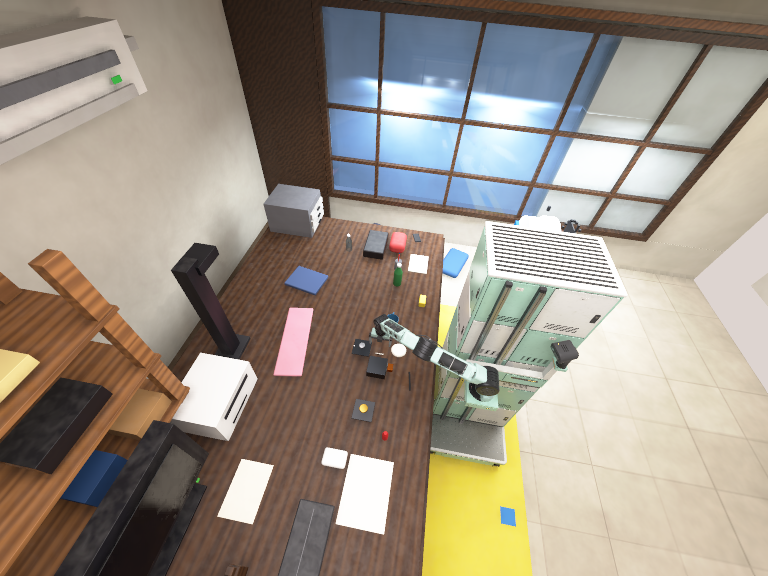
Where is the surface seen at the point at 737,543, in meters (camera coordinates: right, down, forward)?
(2.404, 1.737, 2.212)

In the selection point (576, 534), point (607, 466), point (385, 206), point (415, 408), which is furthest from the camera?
point (385, 206)

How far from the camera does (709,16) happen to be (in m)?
2.318

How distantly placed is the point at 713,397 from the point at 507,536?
93.37 inches

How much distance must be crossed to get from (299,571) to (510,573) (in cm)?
141.3

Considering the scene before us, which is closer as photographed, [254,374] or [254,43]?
[254,374]

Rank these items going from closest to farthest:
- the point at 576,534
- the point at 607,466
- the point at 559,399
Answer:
the point at 576,534
the point at 607,466
the point at 559,399

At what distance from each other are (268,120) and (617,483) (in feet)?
14.506

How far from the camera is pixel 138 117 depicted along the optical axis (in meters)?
2.106

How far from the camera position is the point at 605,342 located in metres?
3.267

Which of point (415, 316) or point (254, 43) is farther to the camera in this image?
point (254, 43)

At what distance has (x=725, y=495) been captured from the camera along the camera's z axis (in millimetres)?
2404

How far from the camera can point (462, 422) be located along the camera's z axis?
7.998 feet

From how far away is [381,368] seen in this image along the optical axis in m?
2.066

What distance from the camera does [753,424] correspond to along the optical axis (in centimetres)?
277.9

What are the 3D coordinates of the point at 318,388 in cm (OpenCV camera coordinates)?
(-41.0, 62.9, 203.7)

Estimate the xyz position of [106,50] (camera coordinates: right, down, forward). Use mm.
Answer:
(-1405, -1202, 1647)

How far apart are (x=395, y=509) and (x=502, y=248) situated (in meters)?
1.387

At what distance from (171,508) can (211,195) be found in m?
2.469

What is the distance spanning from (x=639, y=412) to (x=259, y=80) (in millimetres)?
4552

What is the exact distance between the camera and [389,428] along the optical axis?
1.898 m

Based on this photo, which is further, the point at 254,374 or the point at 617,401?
the point at 617,401

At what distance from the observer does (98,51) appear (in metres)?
1.609
